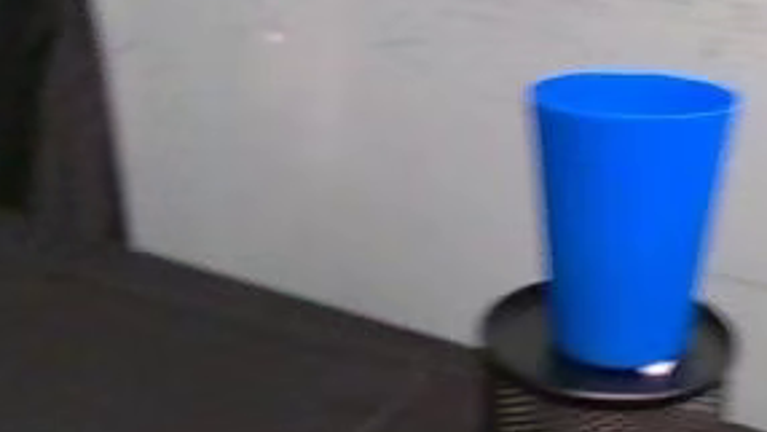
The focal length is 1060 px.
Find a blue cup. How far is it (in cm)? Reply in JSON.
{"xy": [634, 143], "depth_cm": 29.2}
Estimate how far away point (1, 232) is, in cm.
65.3
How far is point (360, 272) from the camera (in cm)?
93.6
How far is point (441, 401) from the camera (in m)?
0.488
